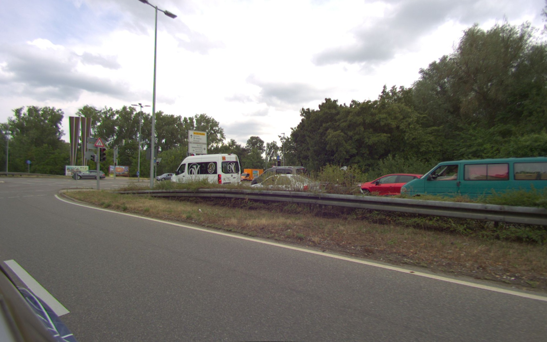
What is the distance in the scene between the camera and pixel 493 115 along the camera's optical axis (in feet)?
98.7

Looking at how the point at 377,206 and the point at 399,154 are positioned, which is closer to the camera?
the point at 377,206

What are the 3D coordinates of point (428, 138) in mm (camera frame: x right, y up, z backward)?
(18212, 3470, -32514)

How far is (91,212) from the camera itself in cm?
1064

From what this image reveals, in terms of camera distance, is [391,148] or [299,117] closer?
[391,148]

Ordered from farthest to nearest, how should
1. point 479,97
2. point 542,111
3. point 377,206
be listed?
point 479,97
point 542,111
point 377,206

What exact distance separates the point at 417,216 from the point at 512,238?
5.37 feet

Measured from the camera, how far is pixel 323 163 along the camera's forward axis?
37.9 meters

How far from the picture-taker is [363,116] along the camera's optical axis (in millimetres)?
31761

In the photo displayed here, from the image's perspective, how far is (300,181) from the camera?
28.3 ft

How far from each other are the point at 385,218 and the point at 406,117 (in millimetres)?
30644

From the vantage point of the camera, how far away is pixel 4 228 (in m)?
7.80

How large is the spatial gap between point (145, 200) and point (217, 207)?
5.13 meters

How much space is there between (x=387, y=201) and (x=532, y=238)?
2.48 m

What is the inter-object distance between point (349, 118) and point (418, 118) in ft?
26.9

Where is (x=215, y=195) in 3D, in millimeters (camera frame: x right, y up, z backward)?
(-2044, -935, -10858)

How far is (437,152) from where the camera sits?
34451 millimetres

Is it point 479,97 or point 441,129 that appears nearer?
point 479,97

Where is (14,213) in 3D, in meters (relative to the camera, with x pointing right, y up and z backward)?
(-9.35, -1.57, -10.44)

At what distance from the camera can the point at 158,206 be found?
11.6 metres

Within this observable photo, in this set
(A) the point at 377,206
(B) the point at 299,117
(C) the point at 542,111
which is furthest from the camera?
(B) the point at 299,117

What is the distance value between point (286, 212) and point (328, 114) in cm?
3011

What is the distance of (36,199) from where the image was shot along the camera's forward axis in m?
15.9
